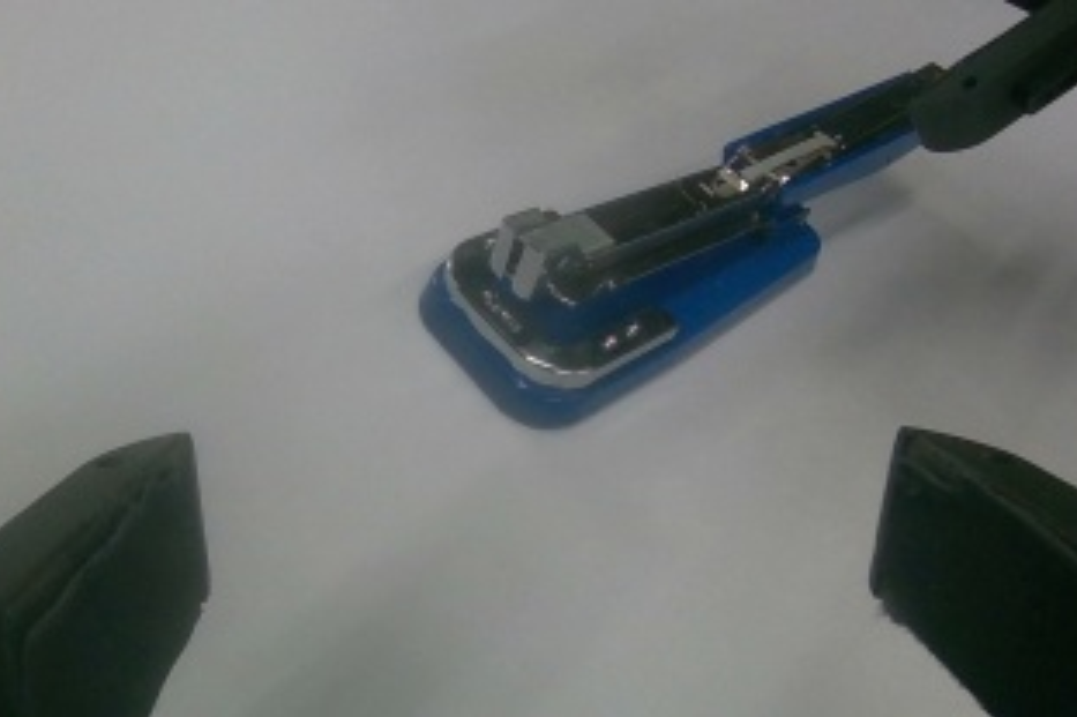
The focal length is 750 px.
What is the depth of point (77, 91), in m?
0.243
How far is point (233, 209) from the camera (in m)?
0.222
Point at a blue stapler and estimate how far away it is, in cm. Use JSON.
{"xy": [573, 299], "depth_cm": 18.6}
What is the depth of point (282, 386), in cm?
18.7
